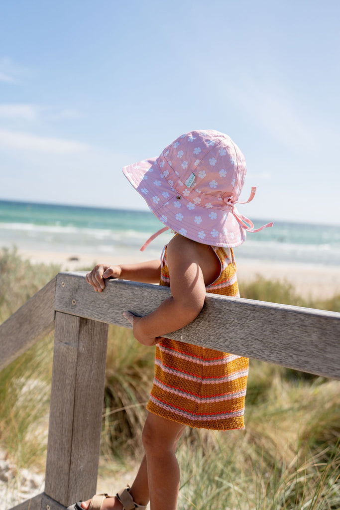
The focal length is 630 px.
The actual distance between pixel (210, 331) and the knitted dress near (200, 370) is close to 15 cm.
As the crow flies, the wooden post near (75, 408) to the hat crown near (204, 165) is 56 cm.
Looking through the camera, the hat brim near (183, 208) is about 118 cm away.
